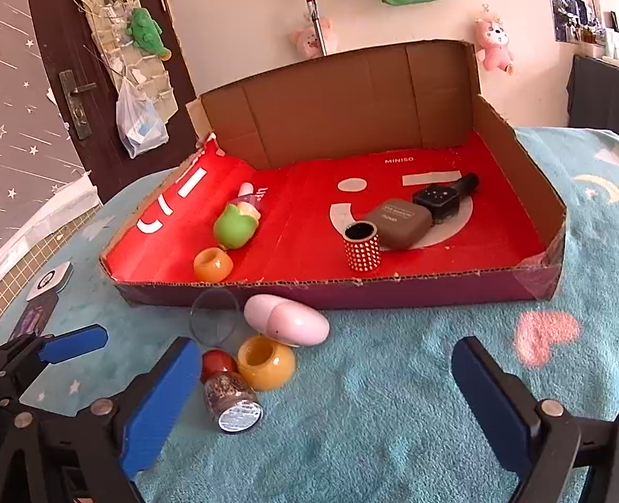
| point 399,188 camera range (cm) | 31.9 |
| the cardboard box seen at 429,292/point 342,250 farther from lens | point 342,250 |
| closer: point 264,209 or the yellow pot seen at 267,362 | yellow pot seen at 267,362 |
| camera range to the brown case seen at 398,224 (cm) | 23.9 |
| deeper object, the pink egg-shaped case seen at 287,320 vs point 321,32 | point 321,32 |
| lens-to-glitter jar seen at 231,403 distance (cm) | 15.3 |
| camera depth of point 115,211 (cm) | 53.0 |
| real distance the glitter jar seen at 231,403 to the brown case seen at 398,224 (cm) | 17.1 |
